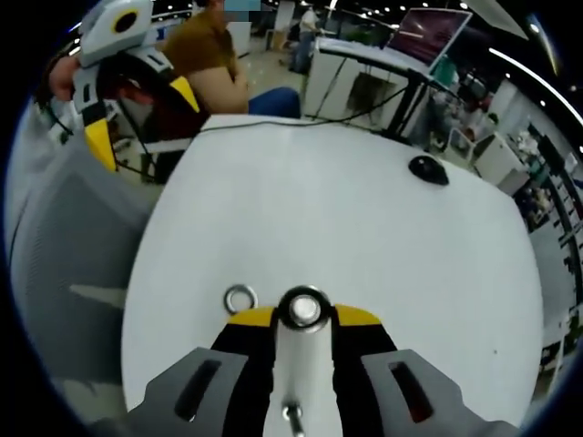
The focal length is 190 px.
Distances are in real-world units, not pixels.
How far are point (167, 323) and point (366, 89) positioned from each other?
198.0 cm

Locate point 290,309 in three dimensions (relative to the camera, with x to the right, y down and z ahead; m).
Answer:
(-0.006, 0.063, 0.129)

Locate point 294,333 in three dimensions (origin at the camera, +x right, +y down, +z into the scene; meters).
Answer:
(-0.003, 0.109, 0.169)

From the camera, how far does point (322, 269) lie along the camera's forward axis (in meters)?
0.21

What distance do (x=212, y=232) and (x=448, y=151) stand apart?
6.748 feet

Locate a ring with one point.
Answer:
(239, 297)

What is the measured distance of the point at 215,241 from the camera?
0.21 m

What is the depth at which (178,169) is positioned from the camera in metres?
0.26

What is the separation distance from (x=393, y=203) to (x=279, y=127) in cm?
25.0

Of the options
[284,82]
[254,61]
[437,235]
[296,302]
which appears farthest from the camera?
[254,61]

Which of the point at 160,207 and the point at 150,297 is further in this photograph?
the point at 160,207

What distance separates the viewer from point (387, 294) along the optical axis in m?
0.20

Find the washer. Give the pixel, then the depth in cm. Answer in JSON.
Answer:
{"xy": [302, 291], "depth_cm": 13.4}

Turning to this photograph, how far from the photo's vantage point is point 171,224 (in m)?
0.21

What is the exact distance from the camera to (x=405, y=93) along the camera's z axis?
447mm

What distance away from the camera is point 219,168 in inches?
10.50

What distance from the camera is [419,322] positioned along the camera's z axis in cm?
18.1

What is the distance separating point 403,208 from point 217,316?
0.959 feet

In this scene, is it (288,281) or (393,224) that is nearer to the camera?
(288,281)
